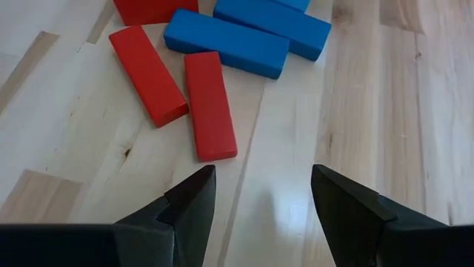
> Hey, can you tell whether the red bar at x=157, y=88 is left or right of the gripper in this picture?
Left
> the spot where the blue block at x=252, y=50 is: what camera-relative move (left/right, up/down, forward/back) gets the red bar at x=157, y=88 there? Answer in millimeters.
63 mm right; 31 mm up; 17 mm forward
